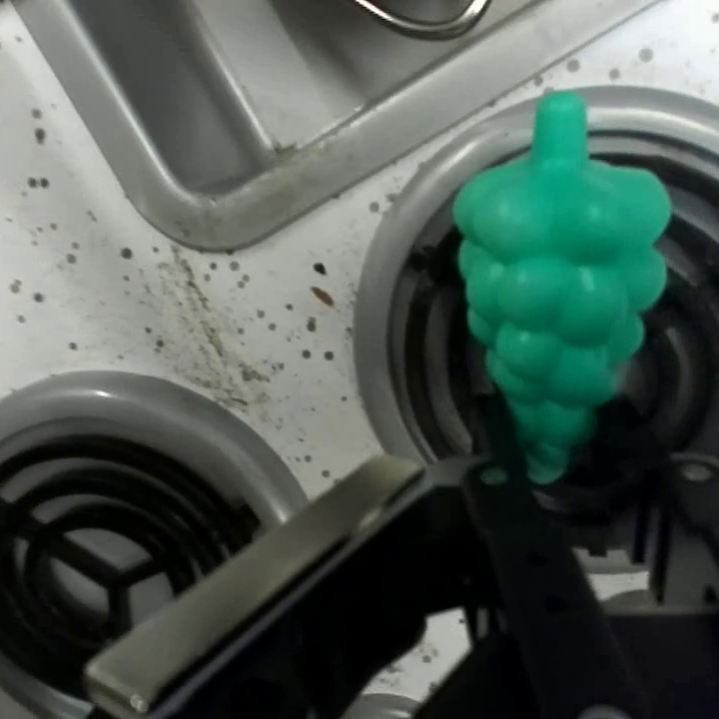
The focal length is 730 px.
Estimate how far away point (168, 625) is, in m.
0.091
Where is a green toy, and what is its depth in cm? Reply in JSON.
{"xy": [560, 216], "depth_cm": 13.6}
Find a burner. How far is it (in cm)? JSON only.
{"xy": [99, 487], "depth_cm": 23.1}
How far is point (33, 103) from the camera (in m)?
0.223
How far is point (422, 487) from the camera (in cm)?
12.1
